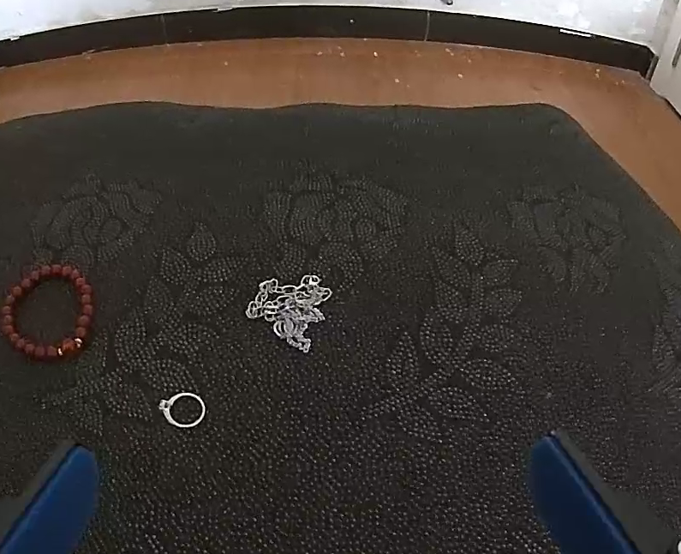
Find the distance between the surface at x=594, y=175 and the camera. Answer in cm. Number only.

37.9

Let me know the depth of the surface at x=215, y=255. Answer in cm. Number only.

30.3

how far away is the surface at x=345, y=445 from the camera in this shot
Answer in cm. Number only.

23.3

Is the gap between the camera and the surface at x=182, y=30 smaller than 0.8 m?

No

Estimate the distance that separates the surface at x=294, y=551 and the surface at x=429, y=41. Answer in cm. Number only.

154.8

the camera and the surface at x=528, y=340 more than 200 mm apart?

Yes

